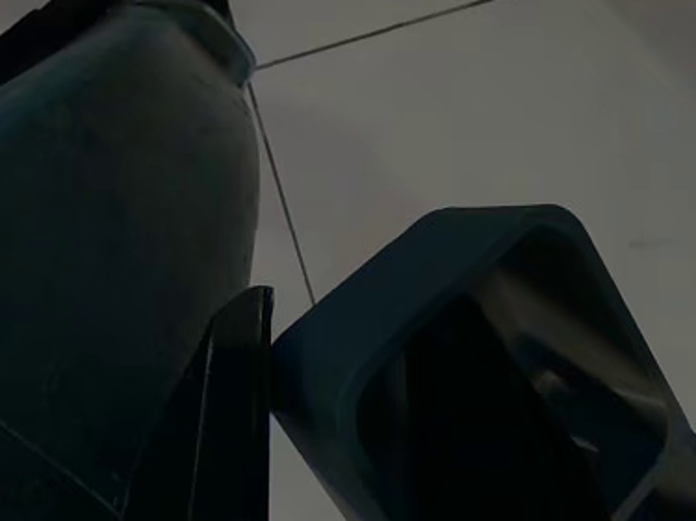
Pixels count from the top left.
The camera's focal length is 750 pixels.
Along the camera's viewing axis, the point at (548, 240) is 4.3 inches out.
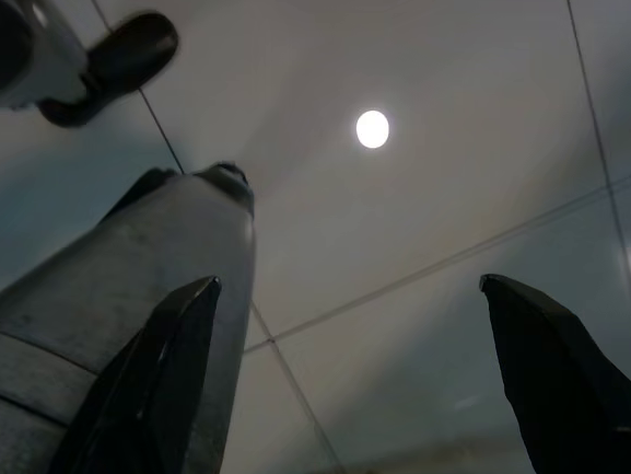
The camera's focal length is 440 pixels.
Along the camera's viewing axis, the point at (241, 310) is 5.4 inches out.
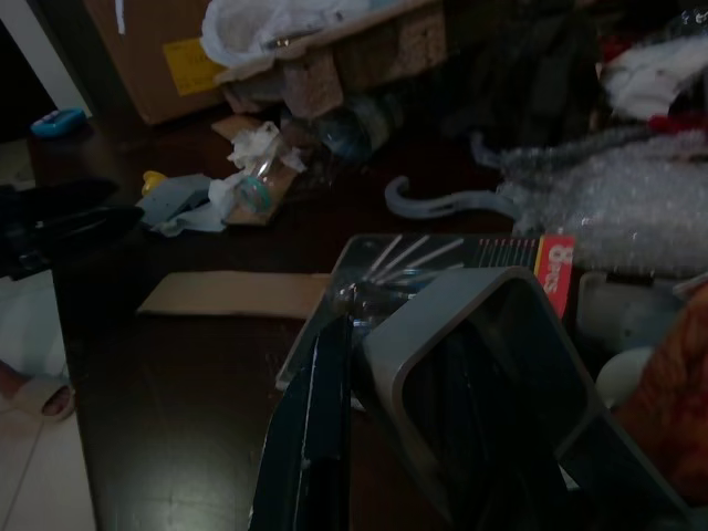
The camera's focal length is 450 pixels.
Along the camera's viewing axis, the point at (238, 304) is 11.2 inches out.
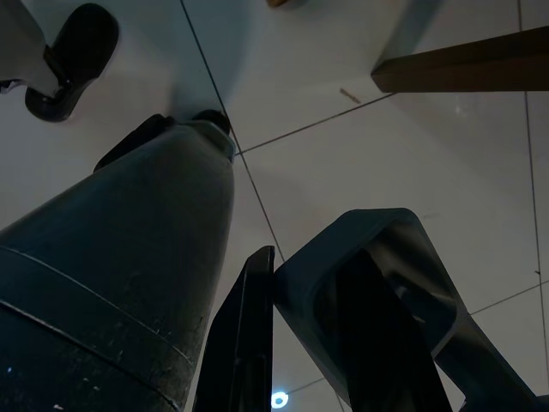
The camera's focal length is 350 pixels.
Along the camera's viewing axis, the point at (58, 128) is 22.1 inches out.
